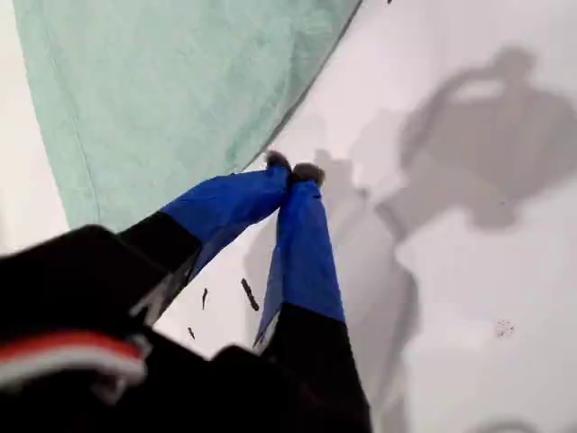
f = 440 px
Question: distance from camera to the spot at (440, 276), in centimeters? Number only.
Answer: 19.2

Question: I want to know how far the spot at (425, 349) is from the camera. Measure in centimeters. Number only.
Answer: 19.7

Question: Distance of the spot at (381, 342) from the lens, in centimeters? Number only.
Answer: 20.5

Question: What's the depth of the spot at (352, 314) in this frame, in centimeters? Number only.
Answer: 21.0

Question: Estimate, in the real 3D scene, the distance from the spot at (352, 314) to the spot at (416, 382). Measure in centimeters. Number only.
Answer: 4.0

Question: What is the Euclidean distance between the spot at (448, 307) and the spot at (482, 290), in centimeters? Number only.
Answer: 1.6

